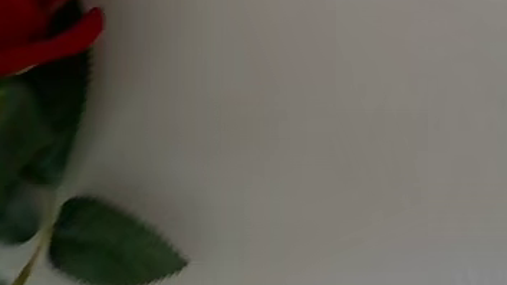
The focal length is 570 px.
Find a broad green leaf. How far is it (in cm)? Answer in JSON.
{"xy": [85, 239], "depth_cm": 22.1}
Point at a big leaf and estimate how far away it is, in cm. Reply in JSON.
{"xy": [62, 92], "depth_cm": 21.5}
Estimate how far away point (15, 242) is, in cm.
23.1
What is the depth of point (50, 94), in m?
0.213
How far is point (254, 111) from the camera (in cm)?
21.0
